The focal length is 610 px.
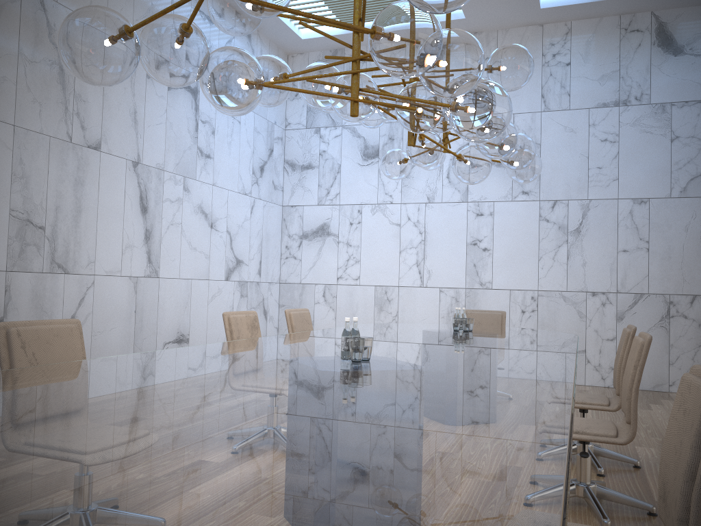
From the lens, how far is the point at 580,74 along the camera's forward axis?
27.4 ft

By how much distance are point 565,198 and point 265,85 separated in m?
6.47

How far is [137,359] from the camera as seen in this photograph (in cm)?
281

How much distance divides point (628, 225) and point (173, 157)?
19.3 ft

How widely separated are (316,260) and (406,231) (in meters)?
1.52

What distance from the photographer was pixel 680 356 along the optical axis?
774 cm

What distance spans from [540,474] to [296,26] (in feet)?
29.3

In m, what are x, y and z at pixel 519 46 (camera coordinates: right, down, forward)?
(1.01, -1.30, 3.64)

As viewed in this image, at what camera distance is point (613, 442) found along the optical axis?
322 centimetres

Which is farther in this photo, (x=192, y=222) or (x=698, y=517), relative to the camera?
(x=192, y=222)

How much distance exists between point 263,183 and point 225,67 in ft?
22.1

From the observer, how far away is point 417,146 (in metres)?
4.47

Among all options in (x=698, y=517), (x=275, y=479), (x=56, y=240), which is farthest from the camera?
(x=56, y=240)

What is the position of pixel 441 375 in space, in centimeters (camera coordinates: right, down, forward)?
(39, 48, 260)

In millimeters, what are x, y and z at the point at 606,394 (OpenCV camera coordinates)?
(3141, 1610, 7457)

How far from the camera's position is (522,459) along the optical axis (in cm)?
132

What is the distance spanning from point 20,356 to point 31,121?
336cm

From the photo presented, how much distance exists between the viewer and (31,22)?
5.35 metres

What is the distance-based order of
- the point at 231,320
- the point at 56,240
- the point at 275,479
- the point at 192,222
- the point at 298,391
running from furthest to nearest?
the point at 192,222 > the point at 56,240 > the point at 231,320 > the point at 298,391 > the point at 275,479

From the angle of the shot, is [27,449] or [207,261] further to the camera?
[207,261]

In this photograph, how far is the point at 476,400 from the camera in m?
2.03

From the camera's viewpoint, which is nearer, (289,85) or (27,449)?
(27,449)

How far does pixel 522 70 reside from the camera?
3.61 m
